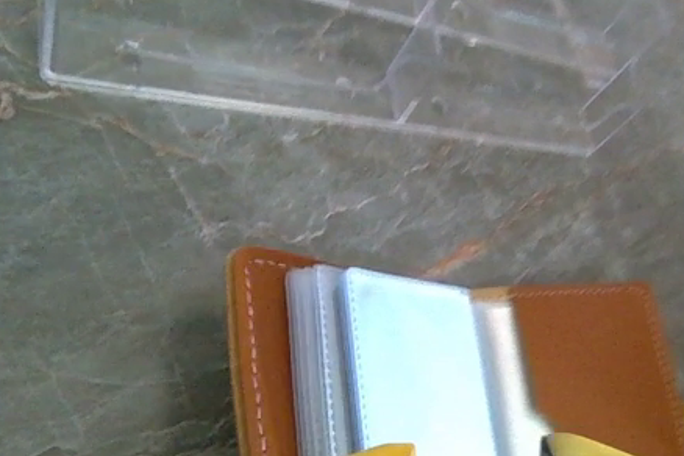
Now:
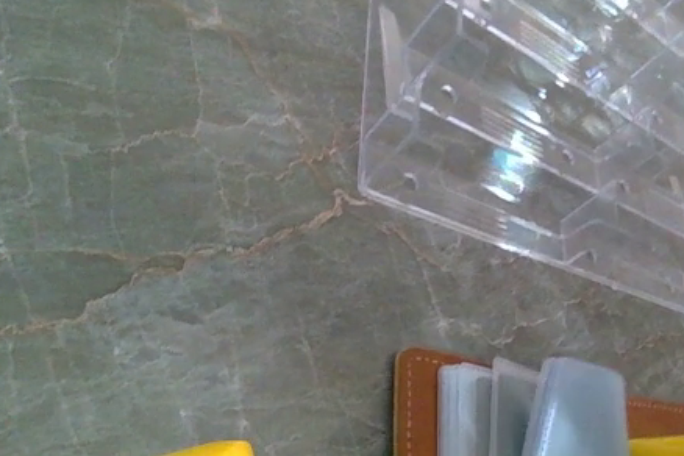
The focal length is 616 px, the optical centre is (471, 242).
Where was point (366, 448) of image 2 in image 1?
[92, 414]
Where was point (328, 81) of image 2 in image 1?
out of view
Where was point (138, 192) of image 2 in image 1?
out of view
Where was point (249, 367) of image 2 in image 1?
out of view
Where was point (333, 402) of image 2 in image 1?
[27, 366]
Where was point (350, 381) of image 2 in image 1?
[54, 334]
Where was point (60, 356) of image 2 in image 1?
out of view
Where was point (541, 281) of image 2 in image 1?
[365, 152]
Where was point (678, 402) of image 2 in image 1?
[582, 261]
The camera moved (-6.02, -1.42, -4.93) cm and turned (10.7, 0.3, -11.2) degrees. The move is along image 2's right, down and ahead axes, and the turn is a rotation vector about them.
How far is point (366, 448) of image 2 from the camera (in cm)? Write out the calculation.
Match in image 1: (92, 414)
Lens distortion: small
Without the rotation = (92, 414) rotated by (-10.7, -0.3, 11.2) degrees = (24, 461)
Disparity in x = 24 - 366 = -342 px
Pixels from centre = 24 - 471 = -447 px
Depth = (focal length * move right - pixels from centre * move ahead) / disparity = (616 * (-6.02) - (-447) * (-4.93)) / (-342) = (-3708.32 - 2203.71) / (-342) = -5912.03 / (-342) = 17.3 cm
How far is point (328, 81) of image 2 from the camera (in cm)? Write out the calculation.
Match in image 1: out of view, so can't triangulate
Depth by eye ≈ 21.1 cm
